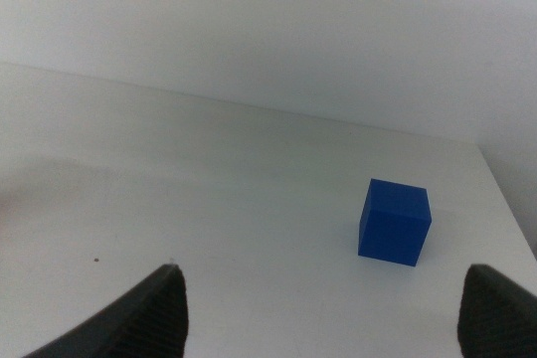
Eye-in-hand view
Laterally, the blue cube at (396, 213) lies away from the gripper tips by 7.0 cm to the right.
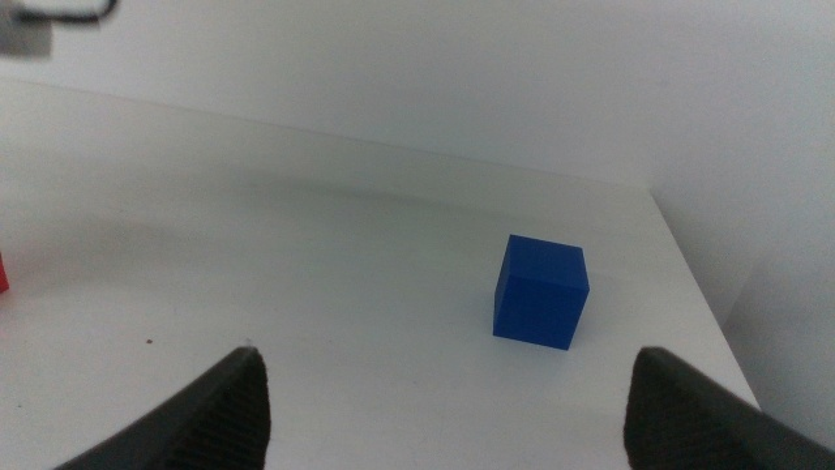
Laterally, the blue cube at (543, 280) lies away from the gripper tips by 7.0 cm to the right.
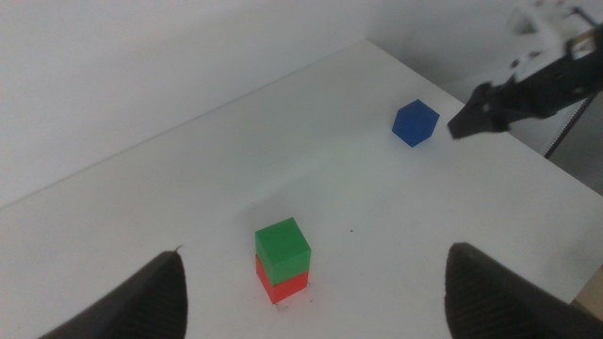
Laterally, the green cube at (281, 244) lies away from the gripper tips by 2.7 cm to the left.
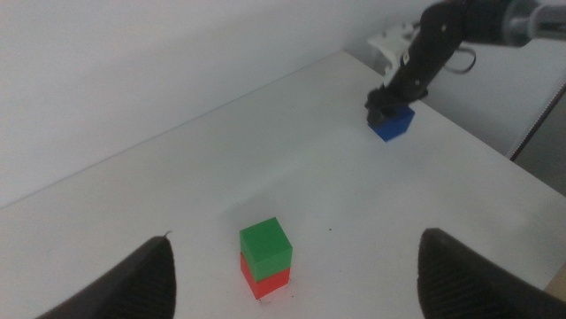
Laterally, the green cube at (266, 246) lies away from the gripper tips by 2.4 cm to the left.
